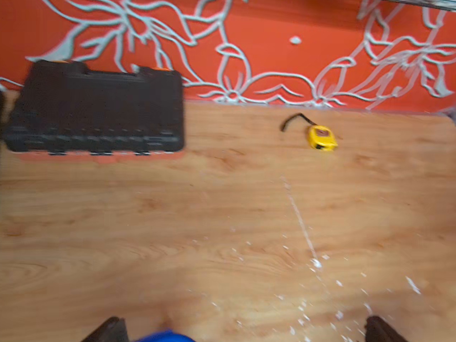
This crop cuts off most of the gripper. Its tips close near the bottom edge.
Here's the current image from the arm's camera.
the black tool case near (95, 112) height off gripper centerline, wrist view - 0.7 inches up.
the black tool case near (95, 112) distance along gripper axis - 14.1 inches.
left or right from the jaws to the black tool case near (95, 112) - Left.
